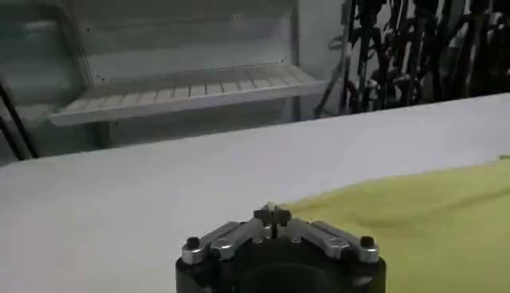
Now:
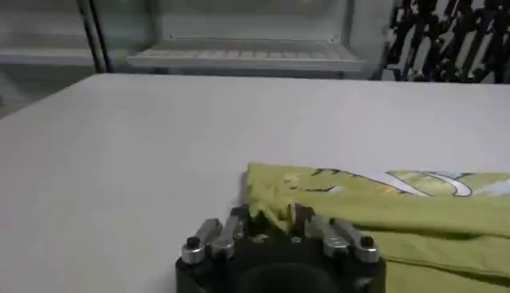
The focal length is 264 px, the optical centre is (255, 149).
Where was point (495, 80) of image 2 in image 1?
[433, 81]
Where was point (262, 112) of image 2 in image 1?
[260, 195]
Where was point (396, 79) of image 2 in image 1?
[352, 92]
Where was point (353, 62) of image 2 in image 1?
[312, 84]
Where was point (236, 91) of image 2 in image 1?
[211, 160]
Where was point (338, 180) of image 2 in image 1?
out of view
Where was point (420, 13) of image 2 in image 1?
[362, 27]
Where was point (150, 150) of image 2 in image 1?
out of view
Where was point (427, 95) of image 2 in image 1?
[425, 124]
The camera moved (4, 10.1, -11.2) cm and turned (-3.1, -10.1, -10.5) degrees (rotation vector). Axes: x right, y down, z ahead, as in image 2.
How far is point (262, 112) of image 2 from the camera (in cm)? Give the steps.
Match in image 1: (260, 195)
Lens distortion: small
Corrected for the turn = (260, 195) rotated by (3.1, 10.1, 10.5) degrees = (299, 186)
Shift in y = 186 − 112 = 74 px
Pixels from centre = 186 − 149 = 37 px
Depth = (focal length × move down − pixels from centre × move ahead) ÷ shift = (264 × 10.1 − 37 × (-11.2)) ÷ 74 = (2666.4 − (-414.4)) ÷ 74 = 3080.8 ÷ 74 = 41.6 cm
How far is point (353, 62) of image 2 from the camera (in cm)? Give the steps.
Match in image 1: (312, 84)
Lens distortion: small
Corrected for the turn = (312, 84) rotated by (3.1, 10.1, 10.5) degrees = (378, 81)
Shift in x = 378 − 353 = 25 px
Pixels from centre = 378 − 255 = 123 px
Depth = (focal length × move right − pixels from centre × move ahead) ÷ shift = (264 × 4 − 123 × (-11.2)) ÷ 25 = (1056 − (-1377.6)) ÷ 25 = 2433.6 ÷ 25 = 97.3 cm
